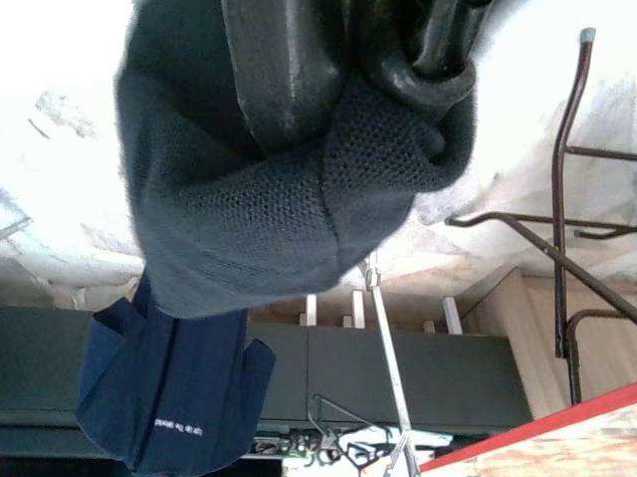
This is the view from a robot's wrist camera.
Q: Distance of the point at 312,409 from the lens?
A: 1.27 m
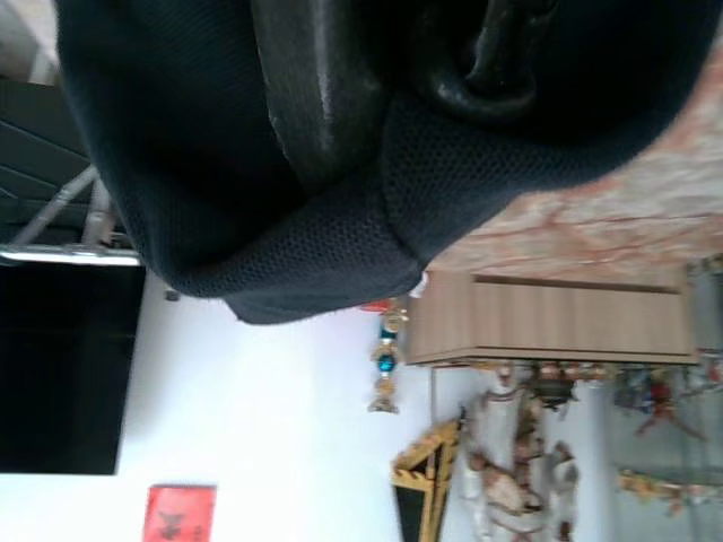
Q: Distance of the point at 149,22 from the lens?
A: 0.08 m
